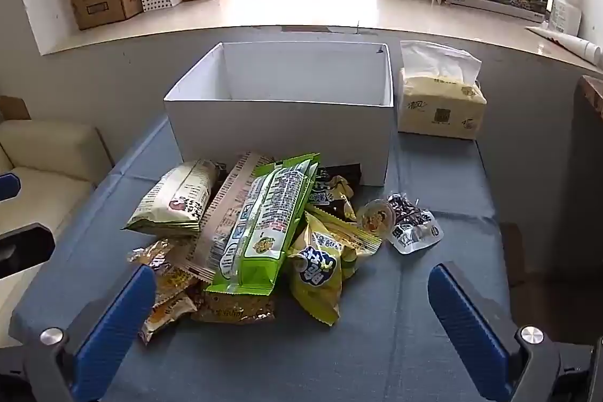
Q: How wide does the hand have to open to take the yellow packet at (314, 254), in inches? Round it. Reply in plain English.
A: The breadth of the yellow packet at (314, 254) is about 2 in.
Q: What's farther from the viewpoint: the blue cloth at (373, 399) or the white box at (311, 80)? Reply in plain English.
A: When the blue cloth at (373, 399) and the white box at (311, 80) are compared by camera distance, the farther is the white box.
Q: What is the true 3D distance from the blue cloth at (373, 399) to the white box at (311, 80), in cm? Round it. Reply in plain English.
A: The white box at (311, 80) lies at a distance from the blue cloth at (373, 399) of about 49 cm.
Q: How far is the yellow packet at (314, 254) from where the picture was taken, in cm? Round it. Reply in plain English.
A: From the viewpoint of this photo, the yellow packet at (314, 254) is 29 cm away.
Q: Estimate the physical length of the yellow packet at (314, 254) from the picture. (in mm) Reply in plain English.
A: Measured end to end, the yellow packet at (314, 254) is approximately 97 mm.
